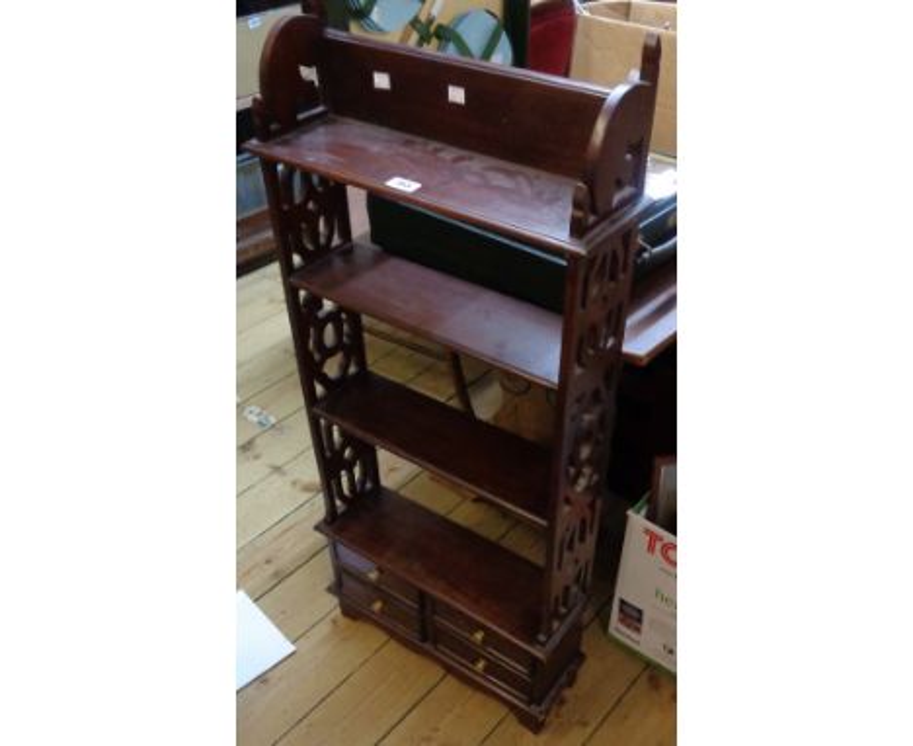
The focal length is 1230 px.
Prompt: I'd like the real length of the shelf board at column 436, row 176, please.
Response: 0.42 m

Prompt: What distance separates the cardboard box at column 646, row 590 from the camera?
Response: 2.02 m

Prompt: As seen in the photo, which lies farther from the camera: the white paper on floor or the pierced fretwork side panel at column 588, row 418?
Response: The white paper on floor

Prompt: the depth at the shelf board at column 436, row 176?
Response: 1.60 m

